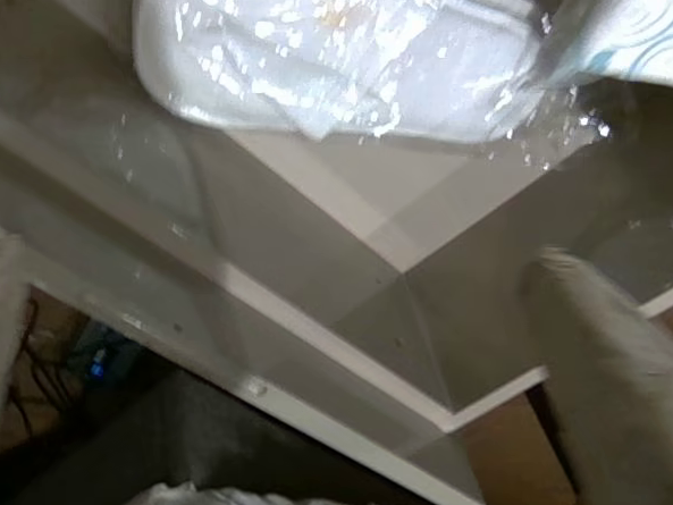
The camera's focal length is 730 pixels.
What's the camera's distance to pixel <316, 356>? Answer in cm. 45.5 cm.
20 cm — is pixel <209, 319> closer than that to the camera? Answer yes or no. No.
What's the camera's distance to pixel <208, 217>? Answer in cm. 43.0 cm.
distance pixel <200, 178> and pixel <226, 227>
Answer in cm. 3.7 cm.
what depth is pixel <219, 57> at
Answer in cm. 43.8 cm.
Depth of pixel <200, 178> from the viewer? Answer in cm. 45.0 cm.
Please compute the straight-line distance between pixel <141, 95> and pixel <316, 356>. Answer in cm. 19.6 cm.
